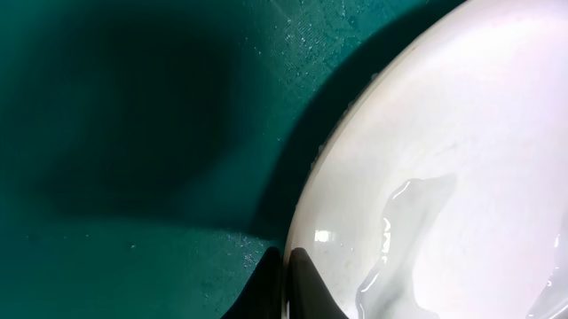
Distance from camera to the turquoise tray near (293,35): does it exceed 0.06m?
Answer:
yes
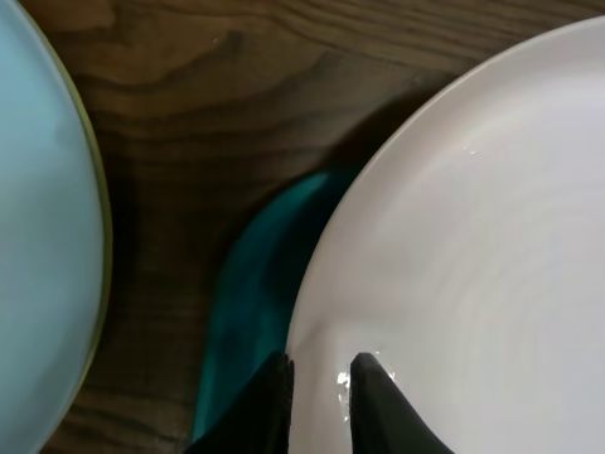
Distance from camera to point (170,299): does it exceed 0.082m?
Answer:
yes
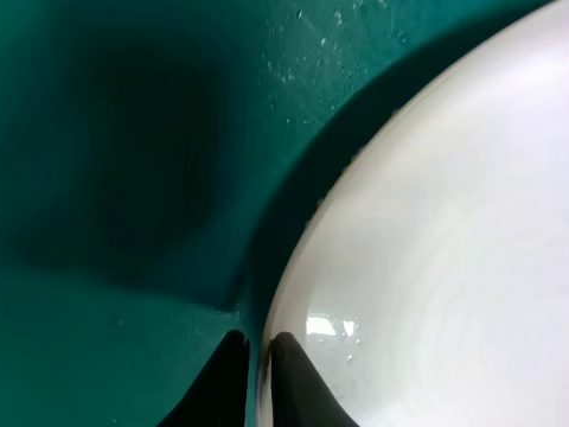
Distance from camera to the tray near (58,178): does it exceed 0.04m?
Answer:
yes
